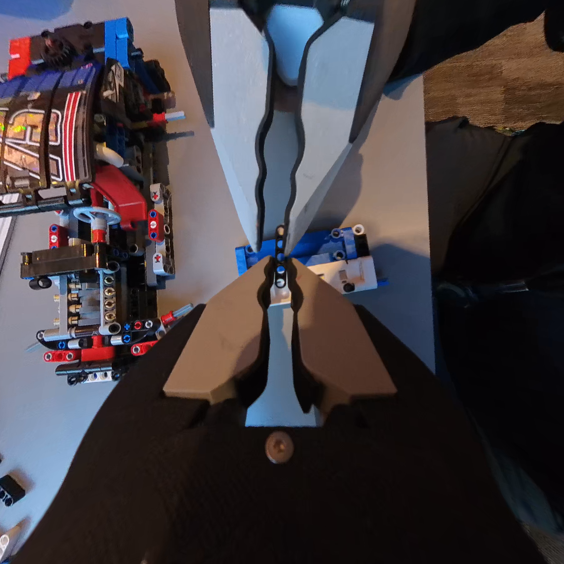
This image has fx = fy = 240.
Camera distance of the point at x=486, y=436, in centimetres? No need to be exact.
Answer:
23 cm.
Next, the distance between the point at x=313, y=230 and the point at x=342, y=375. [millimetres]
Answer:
It comes to 135 mm.
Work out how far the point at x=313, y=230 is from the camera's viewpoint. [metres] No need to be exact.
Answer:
Depth: 0.19 m.
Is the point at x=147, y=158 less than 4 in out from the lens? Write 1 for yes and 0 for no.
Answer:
0
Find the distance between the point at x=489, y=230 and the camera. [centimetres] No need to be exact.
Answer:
Around 20 cm.
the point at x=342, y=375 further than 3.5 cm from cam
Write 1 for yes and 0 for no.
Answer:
1
